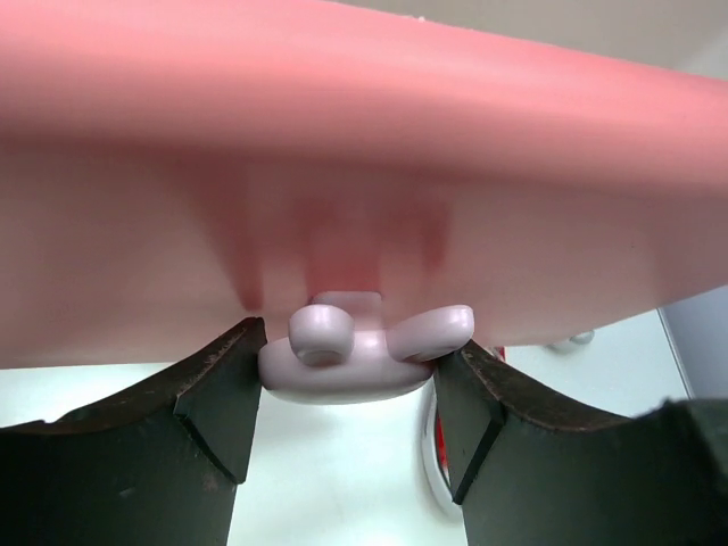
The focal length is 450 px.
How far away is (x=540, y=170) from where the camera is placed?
0.084 m

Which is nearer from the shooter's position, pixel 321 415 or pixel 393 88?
pixel 393 88

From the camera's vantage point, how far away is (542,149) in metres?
0.082

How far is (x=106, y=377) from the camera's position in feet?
1.449

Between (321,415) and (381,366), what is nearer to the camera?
(381,366)

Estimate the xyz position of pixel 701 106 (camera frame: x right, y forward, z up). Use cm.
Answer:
(7.1, 9.4, 3.7)

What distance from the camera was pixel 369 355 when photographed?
124 millimetres

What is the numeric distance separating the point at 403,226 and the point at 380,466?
45.3 cm

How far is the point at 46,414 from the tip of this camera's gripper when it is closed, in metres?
0.415

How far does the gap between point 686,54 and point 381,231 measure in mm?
801

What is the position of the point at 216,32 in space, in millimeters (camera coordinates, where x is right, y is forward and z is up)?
(-22, 64, 36)

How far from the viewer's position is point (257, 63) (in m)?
0.065

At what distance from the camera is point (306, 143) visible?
2.79 inches

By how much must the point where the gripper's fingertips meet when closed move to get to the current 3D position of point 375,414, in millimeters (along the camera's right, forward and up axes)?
(16, 362, -139)

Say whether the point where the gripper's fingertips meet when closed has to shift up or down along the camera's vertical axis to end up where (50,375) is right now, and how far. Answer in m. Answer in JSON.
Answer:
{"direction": "down", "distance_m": 0.078}

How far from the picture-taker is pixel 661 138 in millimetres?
90

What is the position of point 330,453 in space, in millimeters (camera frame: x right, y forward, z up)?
(-40, 483, -189)

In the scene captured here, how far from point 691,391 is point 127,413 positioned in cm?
82.0

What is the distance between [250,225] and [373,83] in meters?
0.037

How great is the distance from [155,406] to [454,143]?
2.66 inches

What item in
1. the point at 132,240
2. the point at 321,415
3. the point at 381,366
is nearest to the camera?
the point at 132,240

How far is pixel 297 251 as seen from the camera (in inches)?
4.01

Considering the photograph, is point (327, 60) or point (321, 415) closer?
point (327, 60)

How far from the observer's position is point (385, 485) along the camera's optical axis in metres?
0.487

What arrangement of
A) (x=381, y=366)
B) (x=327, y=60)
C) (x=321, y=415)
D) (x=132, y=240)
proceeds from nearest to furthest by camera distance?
(x=327, y=60) → (x=132, y=240) → (x=381, y=366) → (x=321, y=415)

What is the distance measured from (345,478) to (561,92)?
0.472 meters

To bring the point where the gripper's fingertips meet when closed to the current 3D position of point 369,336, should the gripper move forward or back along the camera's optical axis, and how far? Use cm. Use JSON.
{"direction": "back", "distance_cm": 2.3}
